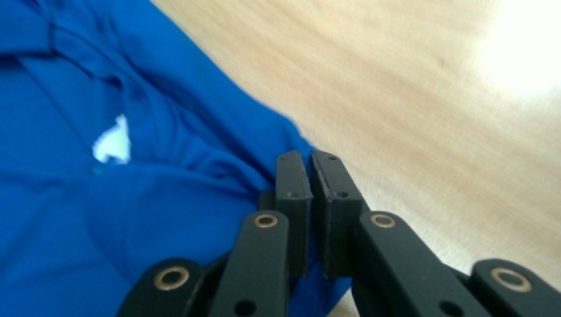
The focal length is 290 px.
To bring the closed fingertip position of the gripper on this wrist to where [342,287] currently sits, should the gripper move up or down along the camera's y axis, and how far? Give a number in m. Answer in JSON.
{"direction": "down", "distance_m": 0.032}

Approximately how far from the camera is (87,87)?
0.542 feet

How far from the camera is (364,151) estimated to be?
0.135 m

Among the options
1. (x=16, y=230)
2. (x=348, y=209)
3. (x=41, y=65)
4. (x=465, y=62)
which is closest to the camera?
(x=348, y=209)

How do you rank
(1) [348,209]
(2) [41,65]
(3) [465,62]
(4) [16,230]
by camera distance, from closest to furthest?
(1) [348,209]
(4) [16,230]
(3) [465,62]
(2) [41,65]

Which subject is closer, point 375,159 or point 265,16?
point 375,159

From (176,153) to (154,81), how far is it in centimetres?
5.7

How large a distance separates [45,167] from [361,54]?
6.79 inches

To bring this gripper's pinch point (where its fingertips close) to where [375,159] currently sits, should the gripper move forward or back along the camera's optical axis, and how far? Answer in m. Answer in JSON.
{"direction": "forward", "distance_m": 0.020}

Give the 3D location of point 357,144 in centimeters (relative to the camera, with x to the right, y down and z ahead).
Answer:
(3.7, -0.7, 13.7)

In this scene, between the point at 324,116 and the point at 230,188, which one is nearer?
the point at 230,188

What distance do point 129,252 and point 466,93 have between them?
0.169 meters

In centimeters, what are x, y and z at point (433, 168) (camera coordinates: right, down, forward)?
(6.9, 0.4, 12.8)

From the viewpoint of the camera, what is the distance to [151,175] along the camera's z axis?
0.121 m

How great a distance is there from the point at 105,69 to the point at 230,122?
0.313 ft

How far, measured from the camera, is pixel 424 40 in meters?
0.162

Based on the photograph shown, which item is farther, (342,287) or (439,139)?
(439,139)

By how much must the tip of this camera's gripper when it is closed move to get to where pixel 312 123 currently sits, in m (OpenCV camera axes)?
(0.008, -0.026, 0.032)

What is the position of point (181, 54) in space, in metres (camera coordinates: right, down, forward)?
(-0.057, -0.061, 0.166)

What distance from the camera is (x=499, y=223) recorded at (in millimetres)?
115

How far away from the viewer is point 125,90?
0.526 ft

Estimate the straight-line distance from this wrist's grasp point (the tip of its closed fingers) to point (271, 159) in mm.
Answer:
16

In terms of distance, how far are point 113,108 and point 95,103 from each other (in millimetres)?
13

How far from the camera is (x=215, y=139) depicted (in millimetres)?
134

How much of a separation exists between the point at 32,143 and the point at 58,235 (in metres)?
0.064

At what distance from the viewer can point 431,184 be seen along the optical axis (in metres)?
0.125

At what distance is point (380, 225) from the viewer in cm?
7.0
